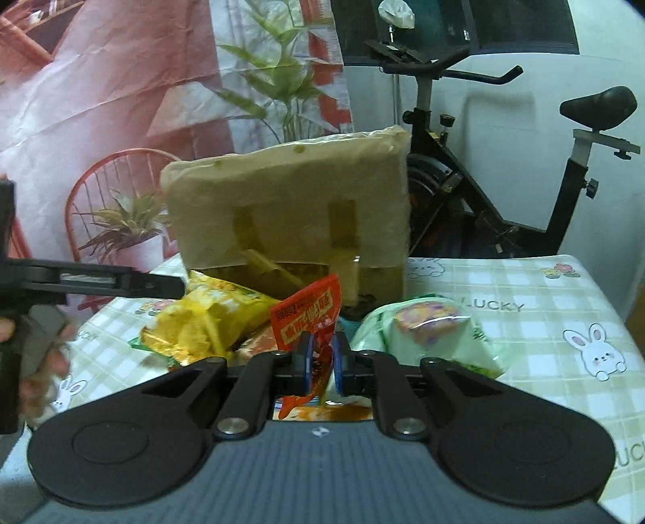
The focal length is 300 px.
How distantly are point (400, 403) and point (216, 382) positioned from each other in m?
0.052

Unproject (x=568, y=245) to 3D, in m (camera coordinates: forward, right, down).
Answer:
(0.819, 0.902, -0.080)

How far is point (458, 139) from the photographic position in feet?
3.623

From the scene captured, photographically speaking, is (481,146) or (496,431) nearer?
(496,431)

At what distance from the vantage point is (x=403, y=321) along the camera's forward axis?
22.6cm

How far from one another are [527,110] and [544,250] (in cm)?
52.2

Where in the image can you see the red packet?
(308, 319)

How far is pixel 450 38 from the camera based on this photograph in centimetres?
100.0

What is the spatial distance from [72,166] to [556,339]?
3.281 feet

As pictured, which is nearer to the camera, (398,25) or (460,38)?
(460,38)

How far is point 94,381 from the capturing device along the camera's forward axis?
1.086ft

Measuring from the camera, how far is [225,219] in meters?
0.325

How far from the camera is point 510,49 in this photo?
772mm

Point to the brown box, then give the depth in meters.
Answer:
(290, 210), 0.298 meters

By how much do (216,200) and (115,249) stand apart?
0.559m

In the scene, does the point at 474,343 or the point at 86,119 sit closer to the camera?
the point at 474,343

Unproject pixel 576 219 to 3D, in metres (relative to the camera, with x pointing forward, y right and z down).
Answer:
(0.759, 0.894, -0.170)

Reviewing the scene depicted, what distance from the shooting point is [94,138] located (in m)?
0.535

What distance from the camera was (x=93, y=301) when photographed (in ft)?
2.187
